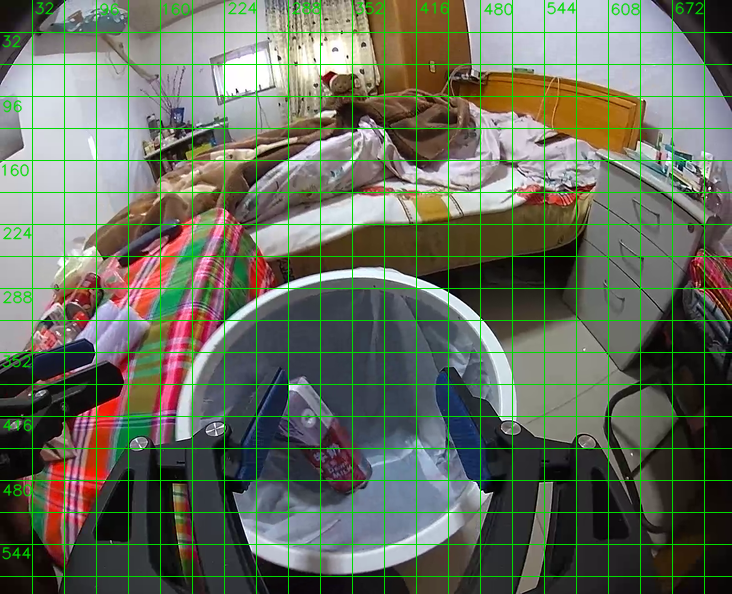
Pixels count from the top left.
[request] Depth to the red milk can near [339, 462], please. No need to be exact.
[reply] 22 cm
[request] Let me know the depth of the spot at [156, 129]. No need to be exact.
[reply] 172 cm
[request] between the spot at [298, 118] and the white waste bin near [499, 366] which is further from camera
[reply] the spot at [298, 118]
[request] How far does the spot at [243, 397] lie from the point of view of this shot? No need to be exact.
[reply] 24 cm
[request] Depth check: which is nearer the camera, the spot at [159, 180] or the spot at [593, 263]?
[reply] the spot at [593, 263]
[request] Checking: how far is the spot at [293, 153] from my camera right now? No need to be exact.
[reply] 69 cm
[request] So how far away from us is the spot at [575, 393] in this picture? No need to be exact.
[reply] 60 cm
